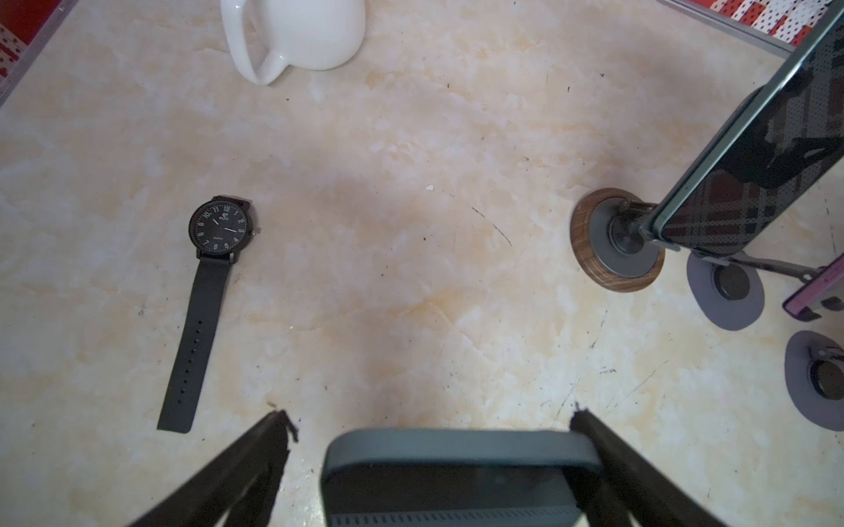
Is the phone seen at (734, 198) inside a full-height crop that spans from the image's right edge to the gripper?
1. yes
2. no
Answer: 1.
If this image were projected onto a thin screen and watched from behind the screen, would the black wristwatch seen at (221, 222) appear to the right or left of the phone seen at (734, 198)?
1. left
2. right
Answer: 2.
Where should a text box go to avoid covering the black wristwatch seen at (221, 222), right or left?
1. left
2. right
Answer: 2.
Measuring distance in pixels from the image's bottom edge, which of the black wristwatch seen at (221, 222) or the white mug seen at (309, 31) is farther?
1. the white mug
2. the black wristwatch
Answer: 1.
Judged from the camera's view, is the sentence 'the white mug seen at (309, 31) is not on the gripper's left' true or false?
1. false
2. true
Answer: 1.
